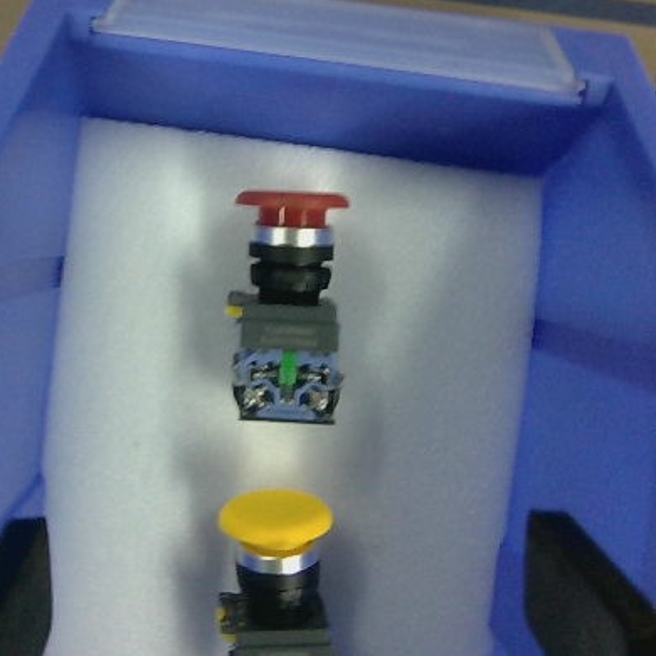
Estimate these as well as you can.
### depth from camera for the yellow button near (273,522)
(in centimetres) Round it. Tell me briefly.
The distance between the lens and the yellow button near (273,522) is 27 centimetres.

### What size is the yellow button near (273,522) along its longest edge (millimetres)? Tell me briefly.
The overall length of the yellow button near (273,522) works out to 38 millimetres.

